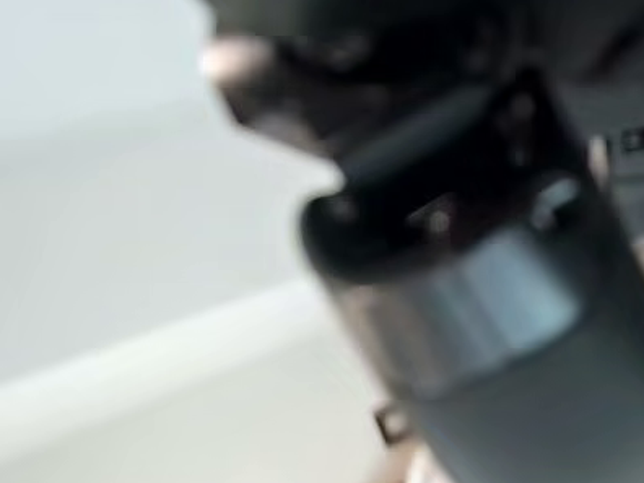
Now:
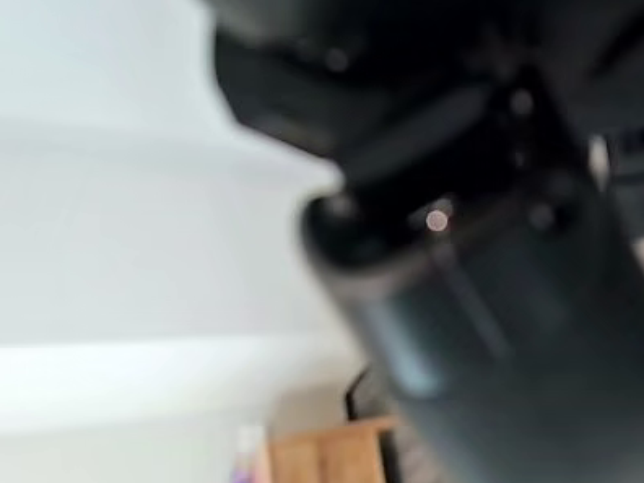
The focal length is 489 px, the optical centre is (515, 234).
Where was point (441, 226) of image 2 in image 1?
moved
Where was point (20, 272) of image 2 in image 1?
[201, 245]
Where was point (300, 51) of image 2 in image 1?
on the gripper
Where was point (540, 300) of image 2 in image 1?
moved
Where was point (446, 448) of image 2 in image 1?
on the gripper
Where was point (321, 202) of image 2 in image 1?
on the gripper
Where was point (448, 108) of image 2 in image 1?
on the gripper
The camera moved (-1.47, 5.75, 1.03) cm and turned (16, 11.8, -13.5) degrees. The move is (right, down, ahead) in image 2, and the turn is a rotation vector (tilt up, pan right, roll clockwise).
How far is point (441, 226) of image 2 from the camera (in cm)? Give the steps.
In image 1: it moved, so can't triangulate
Estimated depth ≈ 5.4 cm
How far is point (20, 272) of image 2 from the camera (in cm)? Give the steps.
In image 1: (201, 245)
Lens distortion: small
With the camera's turn undone = (201, 245) rotated by (-16, -11.8, 13.5) degrees = (13, 295)
Disparity in y = 295 - 272 = 23 px
Pixels from centre = 295 - 234 = 61 px
Depth = (focal length * move down - pixels from centre * move ahead) / disparity = (489 * 5.75 - 61 * 1.03) / 23 = (2811.75 - 62.83) / 23 = 2748.92 / 23 = 119.5 cm
